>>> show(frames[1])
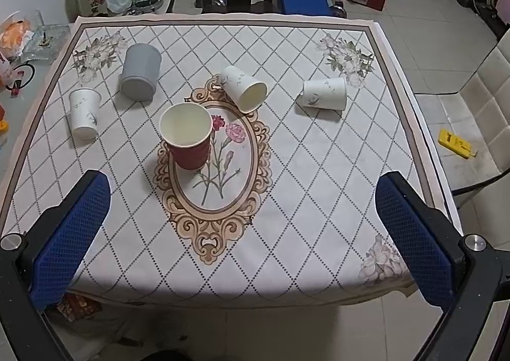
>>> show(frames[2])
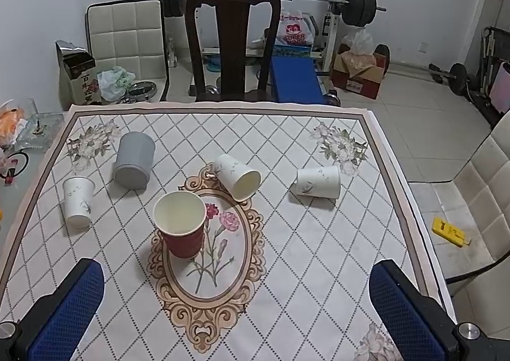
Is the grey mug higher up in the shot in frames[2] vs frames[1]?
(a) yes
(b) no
(b) no
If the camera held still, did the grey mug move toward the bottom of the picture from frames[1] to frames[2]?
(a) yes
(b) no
(a) yes
